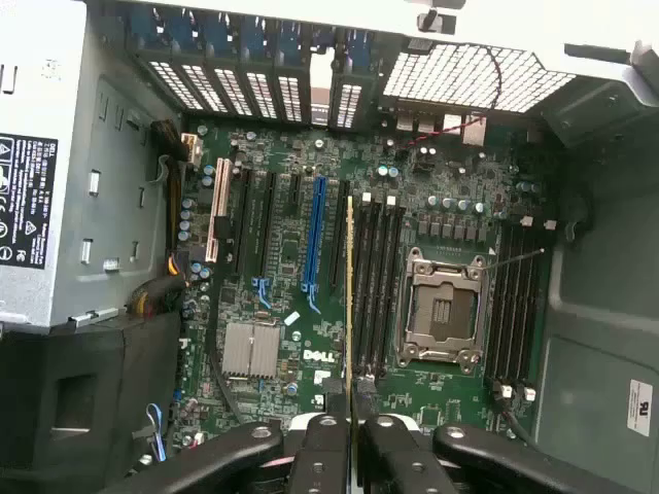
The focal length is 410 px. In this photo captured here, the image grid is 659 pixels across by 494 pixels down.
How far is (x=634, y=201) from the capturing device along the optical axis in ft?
0.897

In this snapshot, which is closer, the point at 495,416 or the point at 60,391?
the point at 60,391

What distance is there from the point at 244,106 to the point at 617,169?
0.280 meters

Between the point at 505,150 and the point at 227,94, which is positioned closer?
the point at 227,94

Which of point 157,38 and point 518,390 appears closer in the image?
point 157,38

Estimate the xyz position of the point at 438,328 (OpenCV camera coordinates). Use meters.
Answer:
(0.094, 0.066, 0.347)

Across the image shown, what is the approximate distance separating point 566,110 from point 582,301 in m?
0.146

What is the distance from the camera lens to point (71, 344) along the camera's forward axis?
0.208 meters

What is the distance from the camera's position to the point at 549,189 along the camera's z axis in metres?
0.354

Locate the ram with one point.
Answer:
(350,289)

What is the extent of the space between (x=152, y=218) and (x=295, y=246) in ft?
0.376

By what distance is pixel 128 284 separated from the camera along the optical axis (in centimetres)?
28.2

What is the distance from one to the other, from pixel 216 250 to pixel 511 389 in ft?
0.883

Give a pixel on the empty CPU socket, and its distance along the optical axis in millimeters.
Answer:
[443,310], 348 millimeters

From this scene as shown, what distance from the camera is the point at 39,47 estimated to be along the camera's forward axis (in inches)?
7.79

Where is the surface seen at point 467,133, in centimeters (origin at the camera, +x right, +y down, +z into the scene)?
(11.2, -9.5, 32.3)

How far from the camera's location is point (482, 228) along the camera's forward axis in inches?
13.63

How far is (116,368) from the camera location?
0.746ft

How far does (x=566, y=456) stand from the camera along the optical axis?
30.7 centimetres
